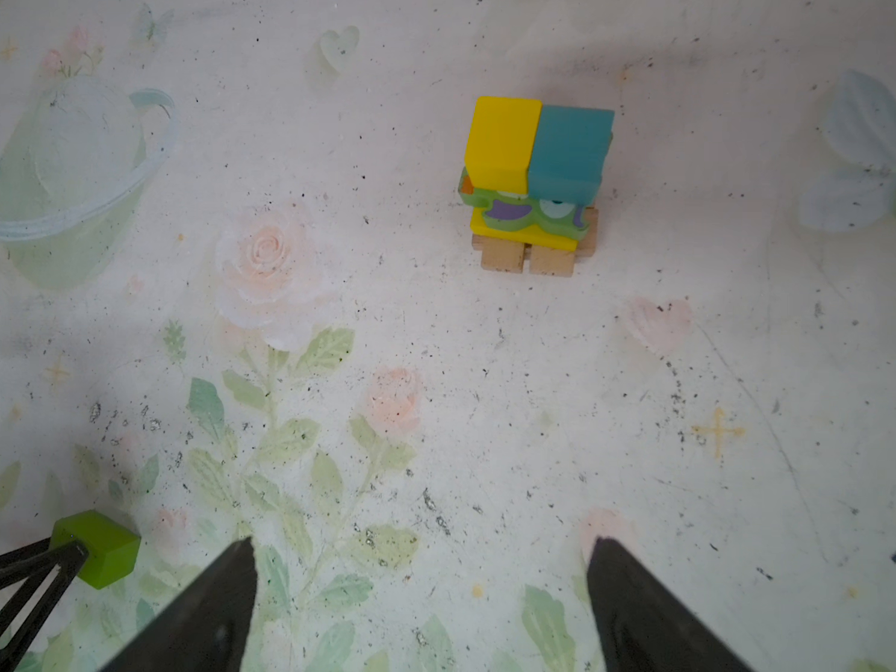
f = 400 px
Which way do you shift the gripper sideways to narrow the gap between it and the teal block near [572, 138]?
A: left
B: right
B
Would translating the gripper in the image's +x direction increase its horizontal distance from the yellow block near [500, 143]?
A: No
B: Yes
A
